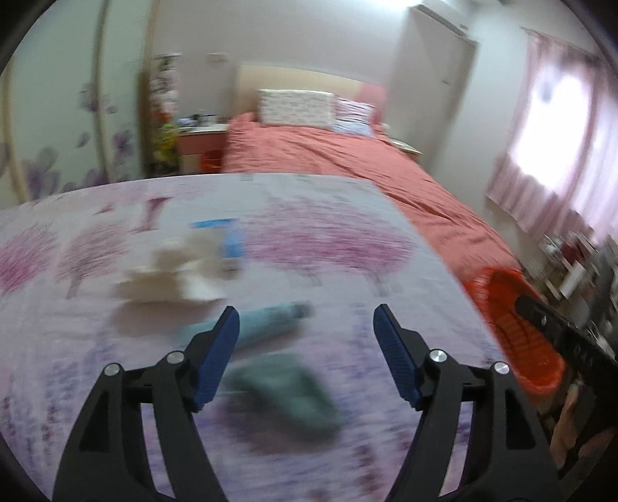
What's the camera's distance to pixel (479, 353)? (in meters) 0.212
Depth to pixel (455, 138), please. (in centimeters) 236.9
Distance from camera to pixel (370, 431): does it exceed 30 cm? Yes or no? No.
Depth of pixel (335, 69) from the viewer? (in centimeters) 176.9
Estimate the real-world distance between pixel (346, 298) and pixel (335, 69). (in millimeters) 2359
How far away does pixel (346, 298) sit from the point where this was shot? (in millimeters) 249
